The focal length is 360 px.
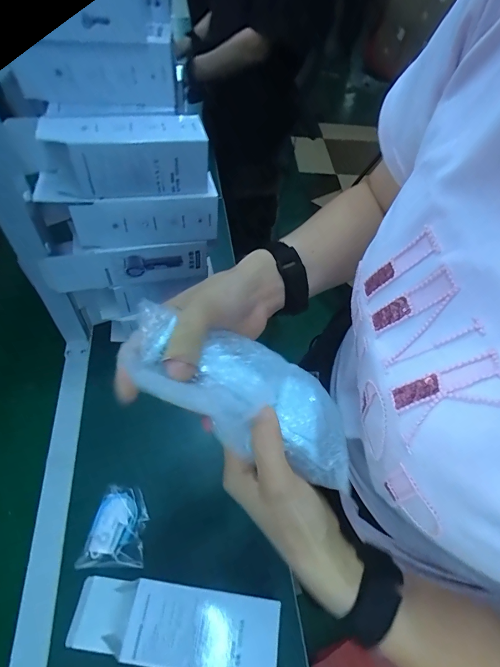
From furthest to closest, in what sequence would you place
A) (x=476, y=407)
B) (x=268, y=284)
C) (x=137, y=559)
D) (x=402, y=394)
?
(x=137, y=559) > (x=268, y=284) > (x=402, y=394) > (x=476, y=407)

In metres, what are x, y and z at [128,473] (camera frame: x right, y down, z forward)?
(-0.255, 0.294, 0.748)

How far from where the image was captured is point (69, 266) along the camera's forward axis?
49.4cm

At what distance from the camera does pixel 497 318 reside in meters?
0.171

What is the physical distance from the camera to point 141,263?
0.529 metres

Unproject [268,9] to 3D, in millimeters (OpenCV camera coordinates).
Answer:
(52, -930, 1021)

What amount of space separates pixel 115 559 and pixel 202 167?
518 mm

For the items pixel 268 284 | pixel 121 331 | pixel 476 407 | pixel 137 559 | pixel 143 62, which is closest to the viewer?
pixel 476 407

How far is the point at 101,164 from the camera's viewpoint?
407mm

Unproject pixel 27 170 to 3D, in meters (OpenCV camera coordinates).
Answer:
(-0.277, -0.203, 0.444)

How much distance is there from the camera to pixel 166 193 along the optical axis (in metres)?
0.470

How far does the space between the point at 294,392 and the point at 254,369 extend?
0.039 meters

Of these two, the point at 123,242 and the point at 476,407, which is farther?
the point at 123,242

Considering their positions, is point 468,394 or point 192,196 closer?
point 468,394

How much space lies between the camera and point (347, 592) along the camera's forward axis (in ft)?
0.763

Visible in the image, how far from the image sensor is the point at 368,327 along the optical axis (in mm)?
227

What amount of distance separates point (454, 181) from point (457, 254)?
1.55 inches

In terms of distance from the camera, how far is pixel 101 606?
0.436 metres

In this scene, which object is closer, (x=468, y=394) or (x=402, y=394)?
(x=468, y=394)

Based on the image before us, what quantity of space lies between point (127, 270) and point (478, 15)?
463 millimetres

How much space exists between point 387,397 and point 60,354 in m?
0.928

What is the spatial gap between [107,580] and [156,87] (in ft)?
2.134

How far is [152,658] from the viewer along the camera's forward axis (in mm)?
365
